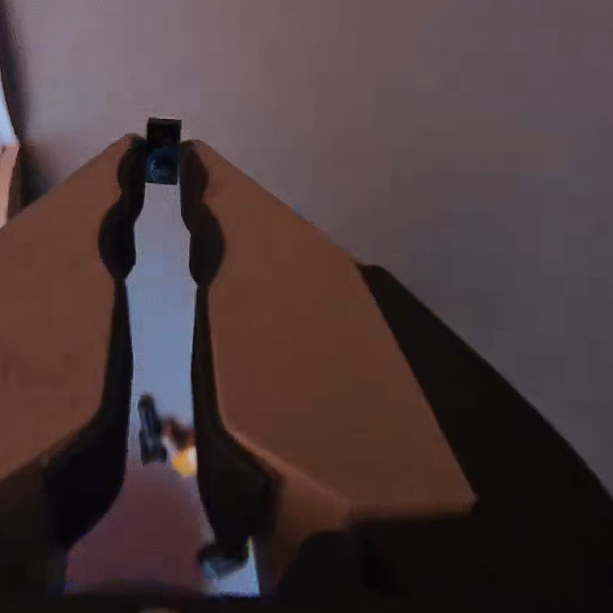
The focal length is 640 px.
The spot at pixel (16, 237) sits 92 mm from the camera.
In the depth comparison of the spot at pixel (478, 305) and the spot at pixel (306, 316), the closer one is the spot at pixel (306, 316).
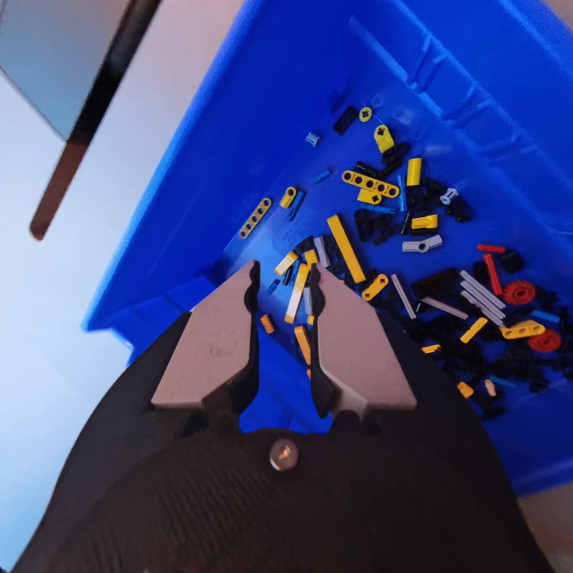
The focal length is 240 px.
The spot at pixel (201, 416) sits 63 mm from the camera.
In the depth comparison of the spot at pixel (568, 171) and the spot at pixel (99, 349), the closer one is the spot at pixel (568, 171).
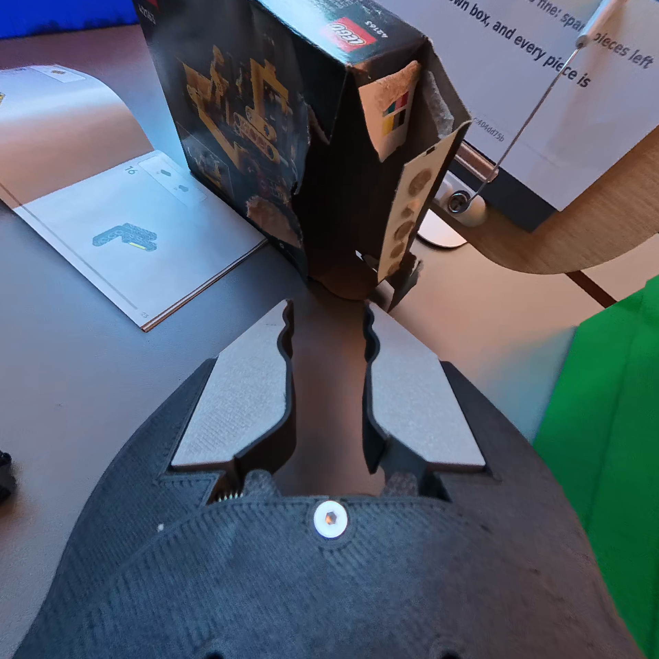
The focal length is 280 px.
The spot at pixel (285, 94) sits 107 mm from the camera.
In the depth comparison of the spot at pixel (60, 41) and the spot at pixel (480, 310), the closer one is the spot at pixel (480, 310).
